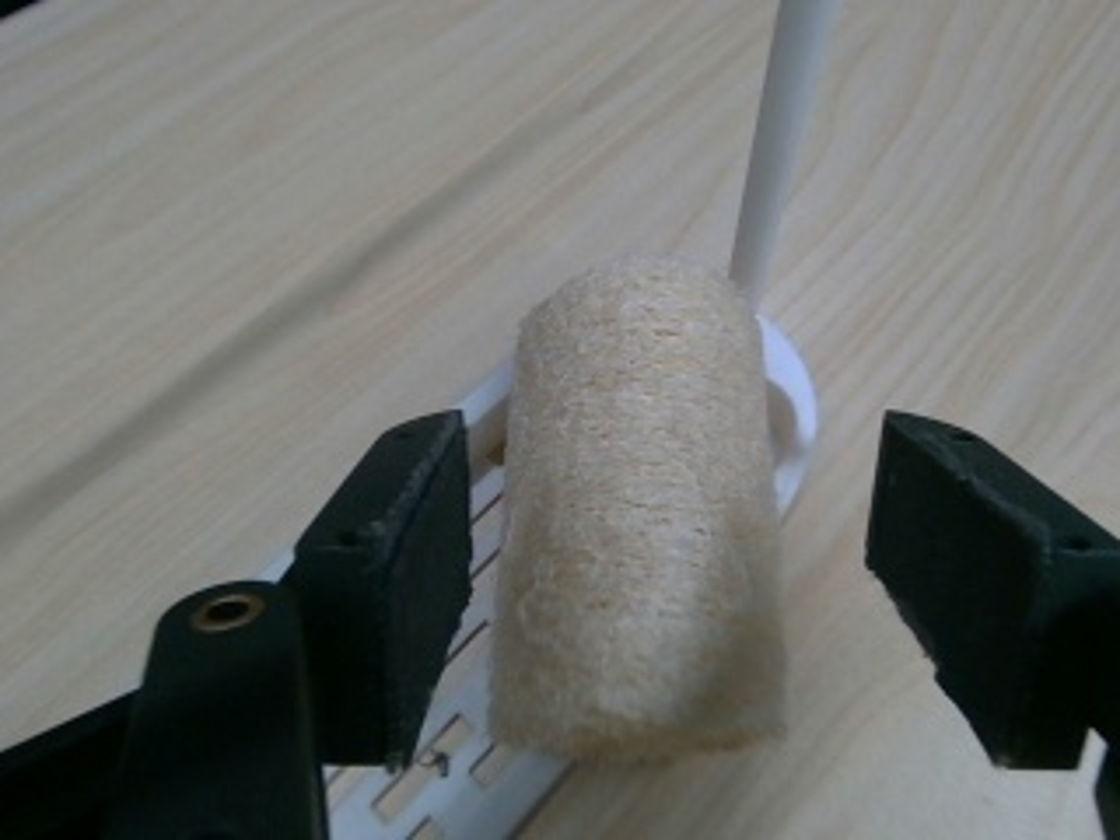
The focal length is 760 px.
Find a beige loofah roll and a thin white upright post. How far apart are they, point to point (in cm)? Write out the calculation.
Beige loofah roll: at (642, 509), depth ≈ 11.1 cm
Thin white upright post: at (778, 159), depth ≈ 12.4 cm
Offset across the image ≈ 6.0 cm
Depth offset = 12.4 − 11.1 = 1.3 cm
Total distance = √(offset across the image² + depth offset²) = √(6.0² + 1.3²) = 6.1 cm
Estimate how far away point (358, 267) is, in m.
0.198
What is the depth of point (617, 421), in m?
0.118
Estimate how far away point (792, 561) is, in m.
0.160
